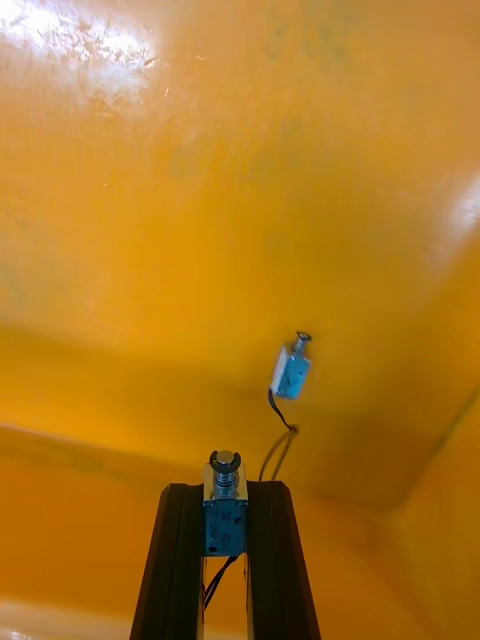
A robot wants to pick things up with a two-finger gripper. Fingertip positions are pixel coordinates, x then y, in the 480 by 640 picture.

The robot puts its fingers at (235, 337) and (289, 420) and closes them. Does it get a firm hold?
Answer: No

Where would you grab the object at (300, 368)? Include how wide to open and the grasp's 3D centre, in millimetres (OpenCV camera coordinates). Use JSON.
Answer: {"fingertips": [[250, 361], [327, 371]], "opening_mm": 33, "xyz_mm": [24, 23, 164]}

